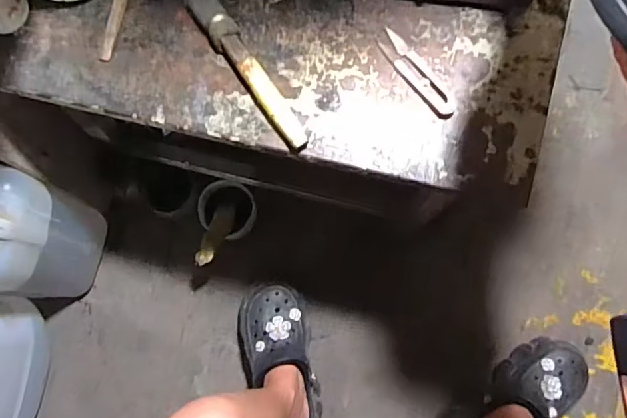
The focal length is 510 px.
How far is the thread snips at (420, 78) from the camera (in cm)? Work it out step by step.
Opposite edges: (384, 33), (454, 111)
Real size ≈ 9.9 cm
Size in pixels = √((454 − 384)² + (111 − 33)²) = 105 px
Distance = focal length × real size / size in pixels = 510 × 9.9 / 105 = 48.1 cm
